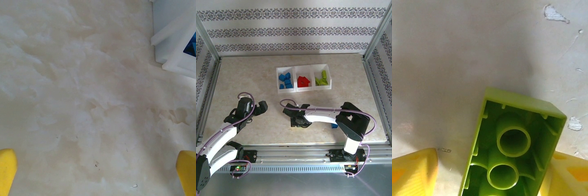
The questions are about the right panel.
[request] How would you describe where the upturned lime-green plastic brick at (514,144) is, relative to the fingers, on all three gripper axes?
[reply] right by 1.2 cm; up by 1.7 cm; back by 1.0 cm
